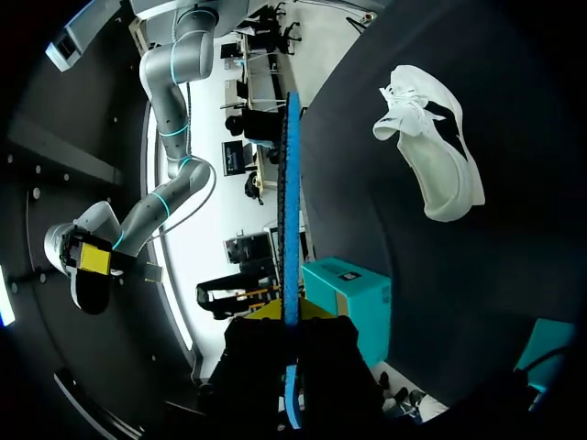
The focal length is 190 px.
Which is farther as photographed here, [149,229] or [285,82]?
[285,82]

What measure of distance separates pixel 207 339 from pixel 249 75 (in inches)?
191.31

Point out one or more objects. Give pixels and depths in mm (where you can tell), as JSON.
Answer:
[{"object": "insole", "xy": [291, 202]}, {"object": "shoe", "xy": [430, 151], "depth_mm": 210}]

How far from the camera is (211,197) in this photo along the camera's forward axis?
117.98 inches

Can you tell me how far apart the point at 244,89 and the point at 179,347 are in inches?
179.53

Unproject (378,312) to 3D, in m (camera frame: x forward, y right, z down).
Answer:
(0.440, 0.228, 0.232)

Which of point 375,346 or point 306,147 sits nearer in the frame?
point 375,346

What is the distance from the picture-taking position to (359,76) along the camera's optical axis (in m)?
0.383

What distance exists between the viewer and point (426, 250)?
332 millimetres

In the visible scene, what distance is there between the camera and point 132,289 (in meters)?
2.225

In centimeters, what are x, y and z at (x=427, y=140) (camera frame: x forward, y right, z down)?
(19.9, 18.6, -11.5)

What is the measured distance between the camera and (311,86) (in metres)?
2.102

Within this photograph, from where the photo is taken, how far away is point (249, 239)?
2764 mm

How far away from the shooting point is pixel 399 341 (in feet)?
1.363

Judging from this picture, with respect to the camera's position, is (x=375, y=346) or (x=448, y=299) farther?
(x=375, y=346)

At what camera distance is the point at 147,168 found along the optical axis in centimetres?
231.9

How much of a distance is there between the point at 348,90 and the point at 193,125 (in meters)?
3.413

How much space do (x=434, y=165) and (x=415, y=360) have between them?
0.487 m
